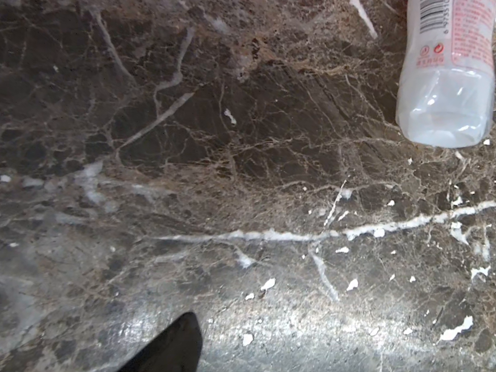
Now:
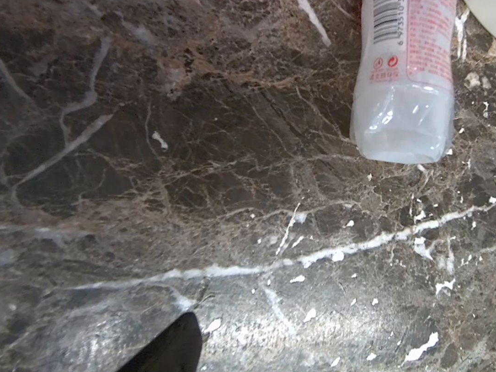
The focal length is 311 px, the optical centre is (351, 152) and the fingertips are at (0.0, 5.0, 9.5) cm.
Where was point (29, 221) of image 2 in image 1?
[127, 178]
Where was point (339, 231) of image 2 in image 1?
[380, 209]
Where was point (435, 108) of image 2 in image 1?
[478, 91]
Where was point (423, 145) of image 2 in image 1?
[465, 125]
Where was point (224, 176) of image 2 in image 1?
[281, 151]
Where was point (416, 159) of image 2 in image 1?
[457, 142]
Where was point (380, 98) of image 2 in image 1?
[426, 81]
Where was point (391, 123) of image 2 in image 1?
[435, 104]
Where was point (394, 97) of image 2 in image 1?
[439, 80]
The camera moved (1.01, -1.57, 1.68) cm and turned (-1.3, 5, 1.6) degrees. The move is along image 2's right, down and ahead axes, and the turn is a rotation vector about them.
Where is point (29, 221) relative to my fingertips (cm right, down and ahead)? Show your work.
In image 1: (127, 178)
Lens distortion: small
Without the rotation = (127, 178) rotated by (1.3, -5, -1.6) degrees = (84, 180)
Disparity in x = 84 - 29 = 55 px
Pixels from centre = 84 - 351 = -267 px
Depth = (focal length × move right - pixels from centre × move ahead) / disparity = (311 × 1.01 - (-267) × 1.68) / 55 = (314.11 - (-448.56)) / 55 = 762.67 / 55 = 13.9 cm
Right of the camera ≈ -14.4 cm
Down from the camera ≈ 2.9 cm
Offset = (right, down, depth) - fingertips = (-14.4, 2.9, 13.9) - (0.0, 5.0, 9.5) = (-14.4, -2.1, 4.4) cm
Is that point where the fingertips would close? no
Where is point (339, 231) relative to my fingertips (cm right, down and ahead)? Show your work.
In image 1: (380, 209)
Lens distortion: small
Without the rotation = (380, 209) rotated by (1.3, -5, -1.6) degrees = (354, 201)
Disparity in y = 201 - 231 = -30 px
Pixels from centre = 201 - 152 = 49 px
Depth = (focal length × move down - pixels from centre × move ahead) / disparity = (311 × (-1.57) - 49 × 1.68) / (-30) = (-488.27 - 82.32) / (-30) = -570.59 / (-30) = 19.0 cm
Right of the camera ≈ -0.8 cm
Down from the camera ≈ 4.5 cm
Offset = (right, down, depth) - fingertips = (-0.8, 4.5, 19.0) - (0.0, 5.0, 9.5) = (-0.8, -0.5, 9.5) cm
Is that point where the fingertips would close? no
